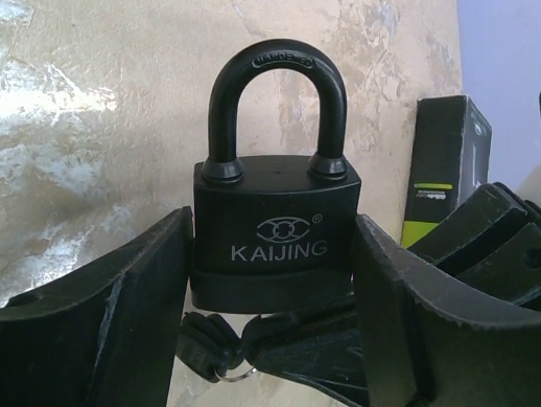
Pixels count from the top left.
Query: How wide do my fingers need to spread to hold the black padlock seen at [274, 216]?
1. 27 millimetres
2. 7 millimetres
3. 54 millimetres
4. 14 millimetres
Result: 3
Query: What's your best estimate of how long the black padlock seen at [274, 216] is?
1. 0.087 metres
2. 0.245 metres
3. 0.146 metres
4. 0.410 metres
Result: 1
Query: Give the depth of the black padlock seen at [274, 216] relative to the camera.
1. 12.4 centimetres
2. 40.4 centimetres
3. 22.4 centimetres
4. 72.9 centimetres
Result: 1
